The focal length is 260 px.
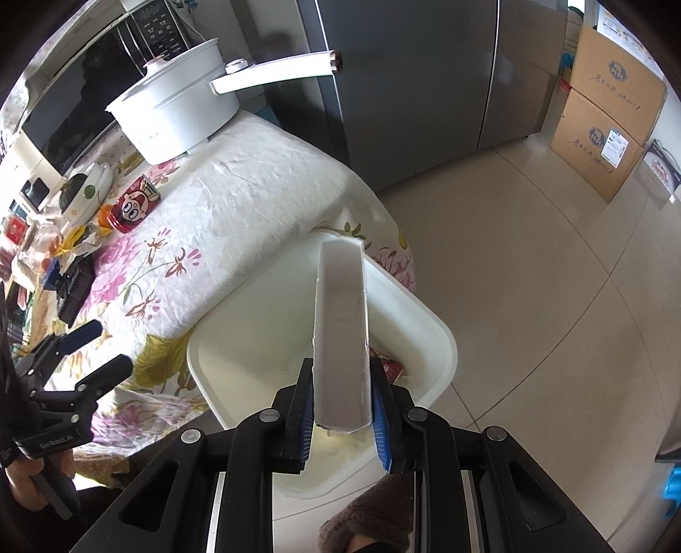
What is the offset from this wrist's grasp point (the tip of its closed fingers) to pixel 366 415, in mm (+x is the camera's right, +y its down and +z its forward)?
(8, 8, -36)

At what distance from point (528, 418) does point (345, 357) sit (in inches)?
19.98

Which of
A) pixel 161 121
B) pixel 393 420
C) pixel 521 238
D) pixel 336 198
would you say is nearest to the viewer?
pixel 393 420

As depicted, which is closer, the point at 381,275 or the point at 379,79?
the point at 381,275

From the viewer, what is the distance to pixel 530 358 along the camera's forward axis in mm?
424

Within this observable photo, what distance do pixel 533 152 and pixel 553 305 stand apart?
0.596 m

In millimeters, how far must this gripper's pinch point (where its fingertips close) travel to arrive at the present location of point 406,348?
218

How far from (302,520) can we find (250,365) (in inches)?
13.61

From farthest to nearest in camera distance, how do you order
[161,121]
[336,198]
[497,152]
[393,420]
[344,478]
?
[497,152]
[161,121]
[336,198]
[344,478]
[393,420]

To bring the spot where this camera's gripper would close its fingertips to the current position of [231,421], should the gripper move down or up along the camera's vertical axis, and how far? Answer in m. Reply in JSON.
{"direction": "down", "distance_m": 0.084}

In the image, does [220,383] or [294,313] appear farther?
[294,313]

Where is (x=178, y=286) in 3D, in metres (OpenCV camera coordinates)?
(-0.165, -0.013, 0.227)

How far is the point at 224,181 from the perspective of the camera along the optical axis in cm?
28.4

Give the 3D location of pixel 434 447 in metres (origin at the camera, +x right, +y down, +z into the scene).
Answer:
(0.025, 0.041, 0.061)

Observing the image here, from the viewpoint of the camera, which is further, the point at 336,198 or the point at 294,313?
the point at 294,313

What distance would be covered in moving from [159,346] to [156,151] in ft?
1.136

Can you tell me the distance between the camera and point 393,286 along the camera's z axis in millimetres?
248

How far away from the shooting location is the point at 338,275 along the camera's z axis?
0.119 m

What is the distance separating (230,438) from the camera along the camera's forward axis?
0.070 metres

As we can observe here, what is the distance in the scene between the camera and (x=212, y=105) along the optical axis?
0.303 meters

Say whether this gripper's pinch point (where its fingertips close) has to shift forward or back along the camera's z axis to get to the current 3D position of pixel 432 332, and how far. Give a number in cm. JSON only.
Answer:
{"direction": "forward", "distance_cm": 10.2}

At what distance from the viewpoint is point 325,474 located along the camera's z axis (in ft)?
0.662

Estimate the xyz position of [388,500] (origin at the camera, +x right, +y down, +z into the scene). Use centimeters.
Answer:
(7.2, 31.6, 31.7)

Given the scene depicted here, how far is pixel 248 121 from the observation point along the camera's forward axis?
35.5cm

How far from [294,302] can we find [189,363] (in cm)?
16.1

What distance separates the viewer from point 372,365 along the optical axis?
107mm
